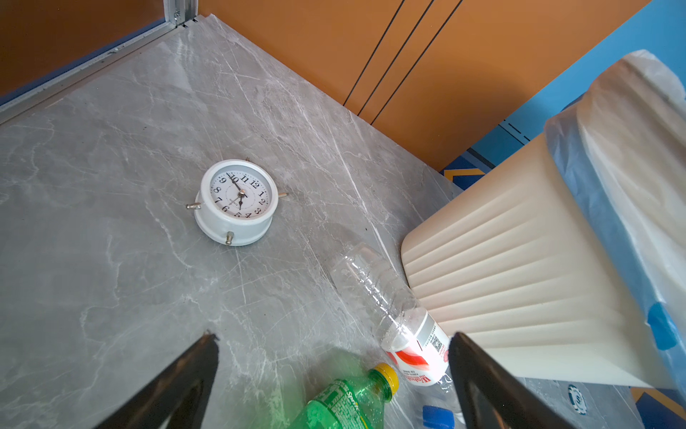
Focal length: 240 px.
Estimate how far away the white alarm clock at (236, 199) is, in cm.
25.7
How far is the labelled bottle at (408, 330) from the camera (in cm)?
28.2
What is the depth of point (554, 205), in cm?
20.5
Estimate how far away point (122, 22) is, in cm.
37.2
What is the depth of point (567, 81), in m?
0.401
